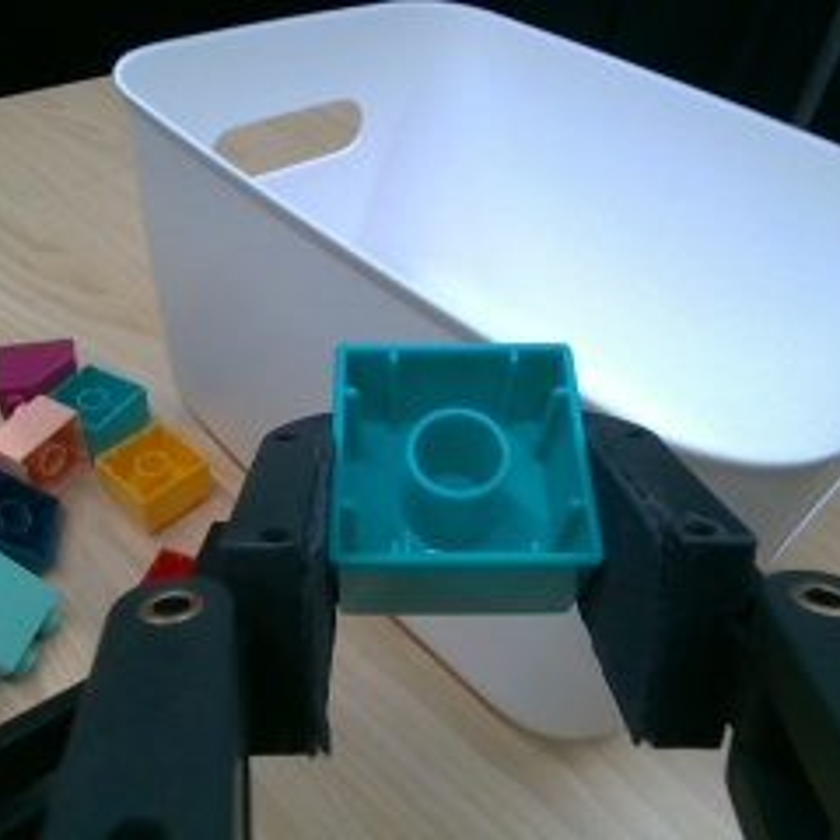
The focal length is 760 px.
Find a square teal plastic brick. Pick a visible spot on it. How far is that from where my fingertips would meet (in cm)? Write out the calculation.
Where the fingertips would meet: pixel (451, 464), depth ≈ 11.2 cm
Square teal plastic brick: pixel (446, 498), depth ≈ 9.2 cm
Ahead = object depth - fingertip depth = 9.2 - 11.2 = -2.0 cm
Right of the fingertips ≈ -0.2 cm
Down from the fingertips ≈ 0.3 cm
Total distance = sqrt(ahead^2 + right^2 + down^2) = sqrt((-2.0)^2 + (-0.2)^2 + 0.3^2) = 2.0 cm
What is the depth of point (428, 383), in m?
0.11
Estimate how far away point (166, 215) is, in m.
0.26
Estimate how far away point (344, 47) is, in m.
0.33
